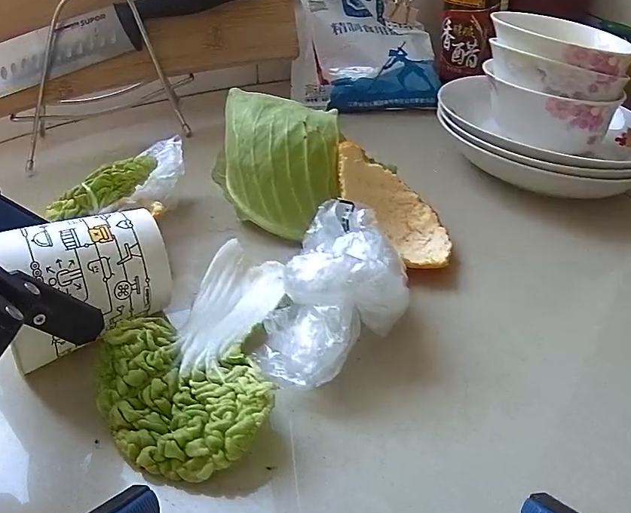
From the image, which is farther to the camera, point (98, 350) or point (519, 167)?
point (519, 167)

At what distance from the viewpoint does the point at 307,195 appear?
320mm

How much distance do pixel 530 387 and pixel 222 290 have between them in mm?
156

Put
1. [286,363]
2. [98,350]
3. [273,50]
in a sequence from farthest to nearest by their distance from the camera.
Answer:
[273,50]
[98,350]
[286,363]

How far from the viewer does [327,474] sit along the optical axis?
20.1cm

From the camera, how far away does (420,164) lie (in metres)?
0.422

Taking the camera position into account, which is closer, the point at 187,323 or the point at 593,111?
the point at 187,323

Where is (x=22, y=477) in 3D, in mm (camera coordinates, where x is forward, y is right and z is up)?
(199, -125, -87)

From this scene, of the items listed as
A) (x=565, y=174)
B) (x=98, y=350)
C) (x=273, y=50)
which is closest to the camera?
(x=98, y=350)

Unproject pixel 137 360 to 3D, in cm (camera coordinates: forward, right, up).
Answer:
(22.7, -7.6, -4.2)

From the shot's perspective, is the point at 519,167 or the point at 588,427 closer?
the point at 588,427

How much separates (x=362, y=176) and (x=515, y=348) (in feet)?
0.425

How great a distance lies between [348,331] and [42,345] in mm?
134

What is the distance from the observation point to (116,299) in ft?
0.794

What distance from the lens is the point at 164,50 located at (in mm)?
461

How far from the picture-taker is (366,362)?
0.251m

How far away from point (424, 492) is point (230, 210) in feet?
0.760

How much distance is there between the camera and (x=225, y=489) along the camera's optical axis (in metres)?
0.196

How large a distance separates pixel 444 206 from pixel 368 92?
0.181 metres

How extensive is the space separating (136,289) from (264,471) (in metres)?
0.102

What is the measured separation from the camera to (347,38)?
19.80 inches

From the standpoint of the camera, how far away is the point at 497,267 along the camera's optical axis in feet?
1.020

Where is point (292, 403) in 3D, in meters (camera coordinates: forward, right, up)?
(0.233, -0.010, -0.062)
